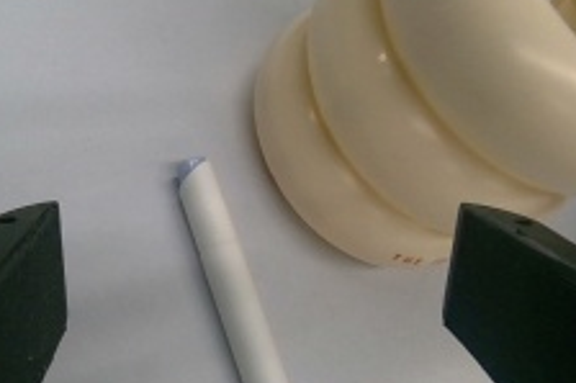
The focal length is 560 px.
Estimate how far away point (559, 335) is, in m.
0.081
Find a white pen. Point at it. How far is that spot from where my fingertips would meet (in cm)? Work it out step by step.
Where the fingertips would meet: pixel (272, 266), depth ≈ 11.2 cm
White pen: pixel (250, 350), depth ≈ 15.9 cm
Forward = object depth - fingertip depth = 15.9 - 11.2 = 4.7 cm
Right of the fingertips ≈ -0.2 cm
Down from the fingertips ≈ 2.7 cm
Straight-line distance = √(forward² + right² + down²) = √(4.7² + (-0.2)² + 2.7²) = 5.4 cm
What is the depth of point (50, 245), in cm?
9.7
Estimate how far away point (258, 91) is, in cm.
19.0
